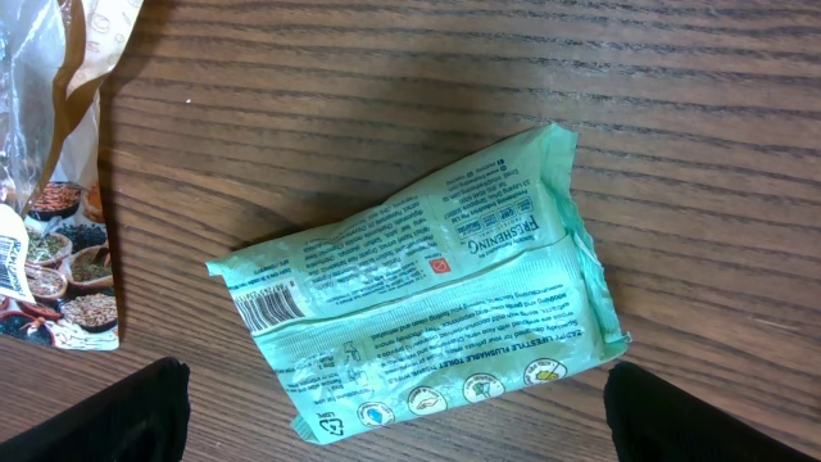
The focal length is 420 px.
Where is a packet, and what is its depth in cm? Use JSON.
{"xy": [423, 307], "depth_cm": 12.6}
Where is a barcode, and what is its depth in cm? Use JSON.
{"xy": [266, 307], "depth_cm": 13.5}
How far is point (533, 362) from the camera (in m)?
0.122
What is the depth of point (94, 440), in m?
0.067
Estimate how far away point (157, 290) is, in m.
0.171
